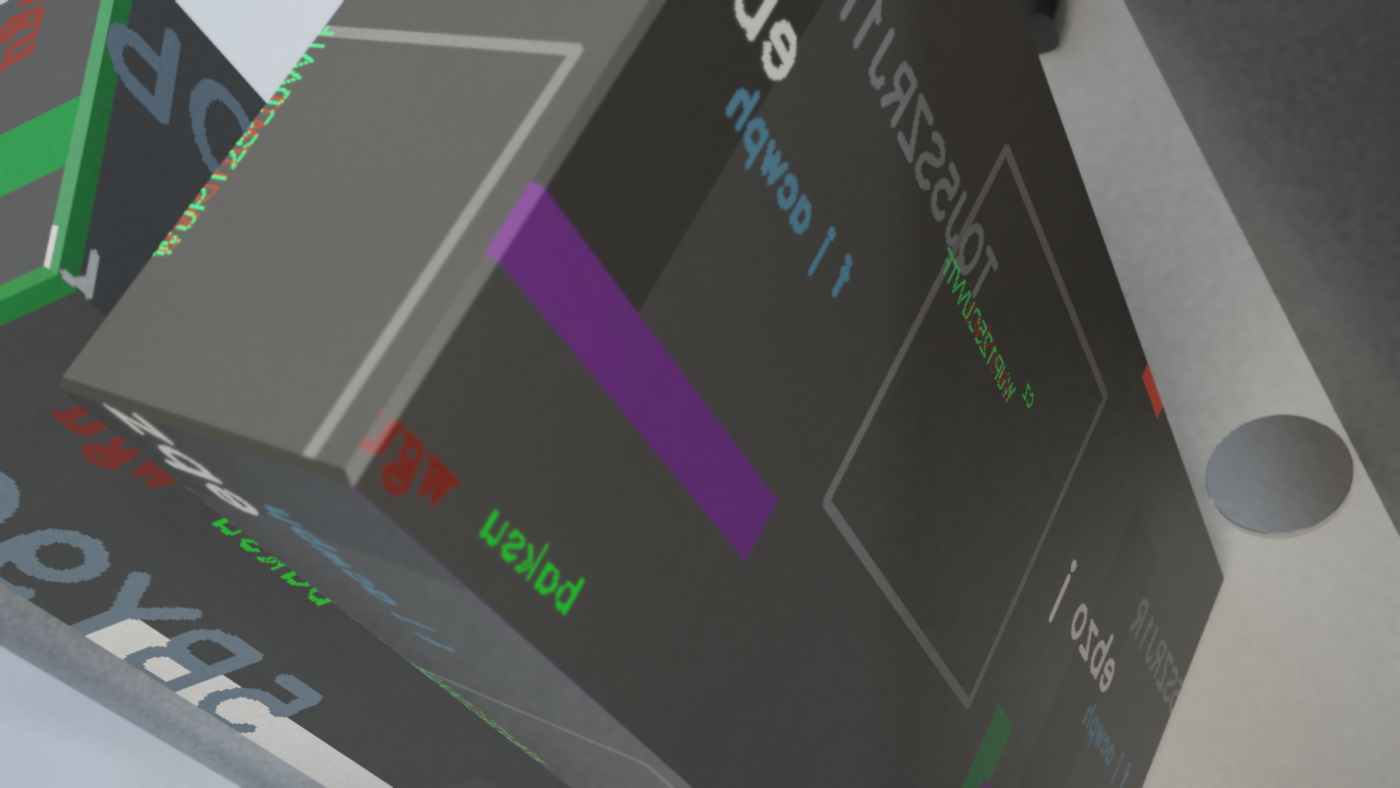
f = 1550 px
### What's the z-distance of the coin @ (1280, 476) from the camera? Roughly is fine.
roughly 0.27 m

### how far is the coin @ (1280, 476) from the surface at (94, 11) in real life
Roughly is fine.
roughly 0.20 m

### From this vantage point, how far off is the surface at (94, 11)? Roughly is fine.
roughly 0.15 m

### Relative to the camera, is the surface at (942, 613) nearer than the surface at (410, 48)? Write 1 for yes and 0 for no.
0

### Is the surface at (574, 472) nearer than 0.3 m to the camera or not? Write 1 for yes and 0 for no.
1

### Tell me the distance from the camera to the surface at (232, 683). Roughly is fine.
roughly 0.18 m

